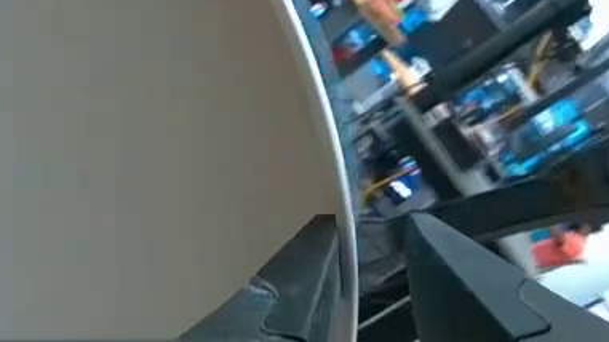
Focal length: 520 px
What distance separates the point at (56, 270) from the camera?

0.164 meters.

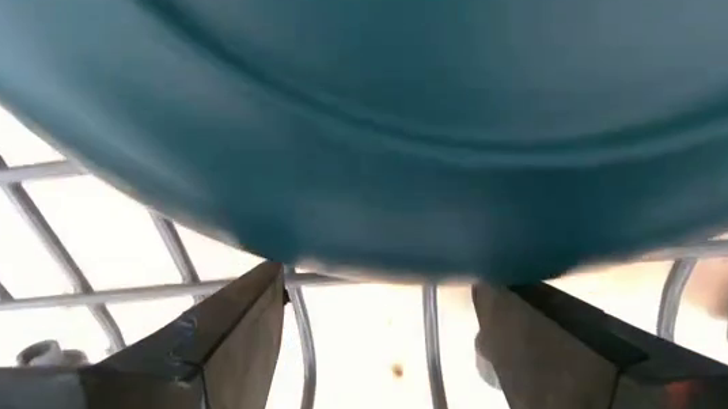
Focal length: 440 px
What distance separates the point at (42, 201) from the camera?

0.140 meters.

